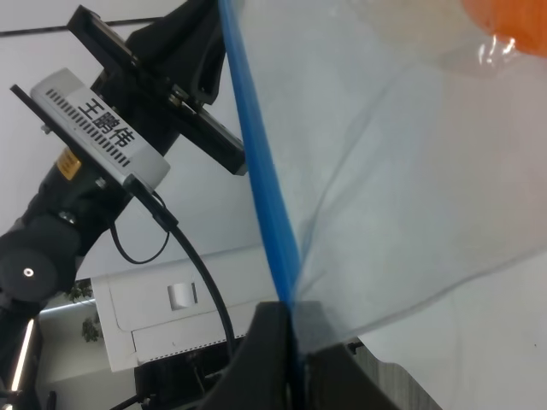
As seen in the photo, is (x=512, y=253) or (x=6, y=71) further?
(x=6, y=71)

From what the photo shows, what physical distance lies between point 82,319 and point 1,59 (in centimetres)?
326.8

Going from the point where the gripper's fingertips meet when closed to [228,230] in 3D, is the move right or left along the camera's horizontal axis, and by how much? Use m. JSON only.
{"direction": "left", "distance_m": 0.077}

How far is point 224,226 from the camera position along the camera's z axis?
822 mm

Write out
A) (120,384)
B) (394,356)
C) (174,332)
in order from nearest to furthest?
(394,356) → (174,332) → (120,384)

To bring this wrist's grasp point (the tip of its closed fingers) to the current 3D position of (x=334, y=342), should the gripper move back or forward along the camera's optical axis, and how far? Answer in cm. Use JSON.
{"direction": "back", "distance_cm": 2.5}

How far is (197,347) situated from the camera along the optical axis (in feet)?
4.321

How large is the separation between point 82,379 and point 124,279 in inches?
95.75

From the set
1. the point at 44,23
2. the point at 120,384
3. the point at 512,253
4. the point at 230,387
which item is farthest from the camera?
the point at 120,384

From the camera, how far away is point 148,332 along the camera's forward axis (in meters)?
1.269

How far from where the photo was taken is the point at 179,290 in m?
1.247

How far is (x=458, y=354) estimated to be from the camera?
362 millimetres

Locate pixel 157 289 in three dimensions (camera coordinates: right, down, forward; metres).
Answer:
(-0.278, 0.197, 1.233)

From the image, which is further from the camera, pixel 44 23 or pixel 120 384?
pixel 120 384

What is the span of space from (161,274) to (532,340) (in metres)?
1.022

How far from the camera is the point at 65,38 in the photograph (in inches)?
26.88

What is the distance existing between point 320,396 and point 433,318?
12.80 inches

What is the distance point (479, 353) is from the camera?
0.339m

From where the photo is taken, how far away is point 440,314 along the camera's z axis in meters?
0.371

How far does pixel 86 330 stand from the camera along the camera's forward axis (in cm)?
358.9

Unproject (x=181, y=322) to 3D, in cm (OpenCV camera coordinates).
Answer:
(-23.0, 28.6, 127.9)

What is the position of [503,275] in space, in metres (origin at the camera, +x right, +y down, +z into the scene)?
(0.127, 0.039, 0.292)

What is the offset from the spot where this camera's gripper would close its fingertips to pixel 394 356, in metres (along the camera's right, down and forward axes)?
(0.101, 0.102, 0.337)

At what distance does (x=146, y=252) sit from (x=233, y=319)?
0.554 m

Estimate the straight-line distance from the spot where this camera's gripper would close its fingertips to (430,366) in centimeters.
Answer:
31.8

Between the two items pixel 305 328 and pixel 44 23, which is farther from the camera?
pixel 44 23

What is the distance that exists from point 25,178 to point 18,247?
429mm
